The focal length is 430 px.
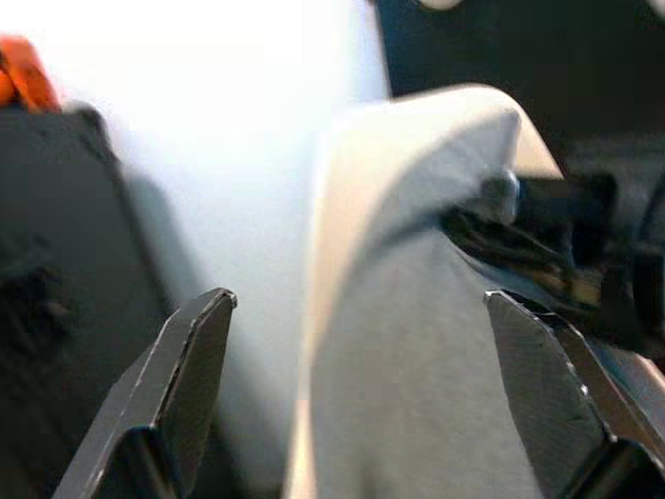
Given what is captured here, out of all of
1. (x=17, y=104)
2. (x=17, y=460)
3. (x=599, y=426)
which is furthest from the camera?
(x=17, y=104)

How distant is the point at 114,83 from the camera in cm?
55.2

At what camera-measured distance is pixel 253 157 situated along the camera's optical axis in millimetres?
588

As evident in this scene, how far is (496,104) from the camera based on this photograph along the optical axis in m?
0.428

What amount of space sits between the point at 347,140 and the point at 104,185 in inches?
11.86

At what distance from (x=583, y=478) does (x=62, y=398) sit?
41.1 centimetres

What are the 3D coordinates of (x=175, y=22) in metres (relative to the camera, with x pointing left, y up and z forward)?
(0.193, 0.279, 0.524)

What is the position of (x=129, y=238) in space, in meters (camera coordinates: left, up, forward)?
(0.262, 0.014, 0.555)

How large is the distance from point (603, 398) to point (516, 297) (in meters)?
0.038

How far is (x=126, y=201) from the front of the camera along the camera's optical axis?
56.6 cm

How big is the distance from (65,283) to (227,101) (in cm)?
29.8

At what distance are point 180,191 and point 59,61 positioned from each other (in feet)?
0.698

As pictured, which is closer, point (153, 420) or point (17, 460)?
point (153, 420)

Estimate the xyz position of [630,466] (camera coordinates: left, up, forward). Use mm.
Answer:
(-44, -32, 63)

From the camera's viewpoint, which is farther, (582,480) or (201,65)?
(201,65)

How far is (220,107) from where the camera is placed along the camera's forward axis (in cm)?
56.3

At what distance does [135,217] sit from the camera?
1.905ft

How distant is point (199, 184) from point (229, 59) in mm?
173

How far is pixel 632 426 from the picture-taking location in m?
0.064

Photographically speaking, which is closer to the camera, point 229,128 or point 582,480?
point 582,480

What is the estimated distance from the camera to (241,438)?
838mm

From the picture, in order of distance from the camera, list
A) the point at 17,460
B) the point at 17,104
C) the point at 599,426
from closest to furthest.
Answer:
the point at 599,426, the point at 17,460, the point at 17,104

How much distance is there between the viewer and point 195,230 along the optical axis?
0.636m
